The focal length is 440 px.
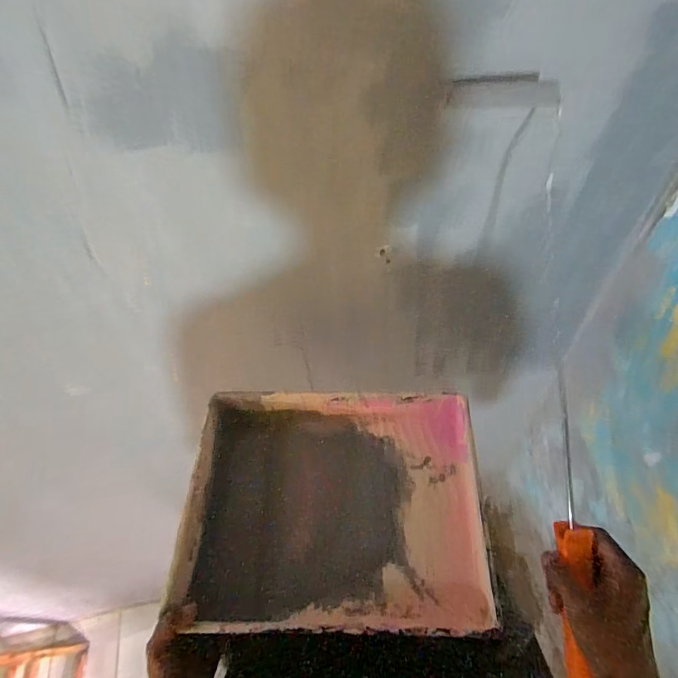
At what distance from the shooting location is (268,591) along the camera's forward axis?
0.503 meters

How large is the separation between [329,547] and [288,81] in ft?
1.757

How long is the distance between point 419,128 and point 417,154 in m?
0.034

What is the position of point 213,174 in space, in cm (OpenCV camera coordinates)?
(-15.3, -20.0, 53.4)

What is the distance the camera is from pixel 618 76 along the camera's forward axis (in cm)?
54.4

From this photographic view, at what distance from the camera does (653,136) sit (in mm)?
618

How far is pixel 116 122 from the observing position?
1.531 ft

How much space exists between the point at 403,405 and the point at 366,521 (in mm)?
163

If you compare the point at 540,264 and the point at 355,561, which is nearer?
the point at 355,561

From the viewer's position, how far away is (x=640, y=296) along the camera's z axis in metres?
0.815

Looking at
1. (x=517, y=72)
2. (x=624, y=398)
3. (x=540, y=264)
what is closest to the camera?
(x=517, y=72)

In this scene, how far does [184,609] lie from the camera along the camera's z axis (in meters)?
0.472

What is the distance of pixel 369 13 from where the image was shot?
43.8 cm

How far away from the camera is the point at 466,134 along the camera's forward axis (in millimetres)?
569

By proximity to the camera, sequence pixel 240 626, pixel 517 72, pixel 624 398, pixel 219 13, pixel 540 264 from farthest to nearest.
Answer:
pixel 624 398
pixel 540 264
pixel 517 72
pixel 240 626
pixel 219 13

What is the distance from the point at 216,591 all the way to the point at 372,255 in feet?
1.630

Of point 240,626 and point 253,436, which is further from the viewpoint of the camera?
point 253,436

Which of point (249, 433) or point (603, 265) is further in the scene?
point (603, 265)

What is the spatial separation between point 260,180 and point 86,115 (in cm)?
19.1

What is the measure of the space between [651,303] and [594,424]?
353mm

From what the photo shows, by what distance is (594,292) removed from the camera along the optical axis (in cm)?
91.0

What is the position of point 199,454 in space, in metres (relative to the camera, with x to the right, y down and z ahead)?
(-0.181, 0.150, 0.567)

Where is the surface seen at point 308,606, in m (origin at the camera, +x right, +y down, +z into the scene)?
(-0.034, 0.300, 0.491)
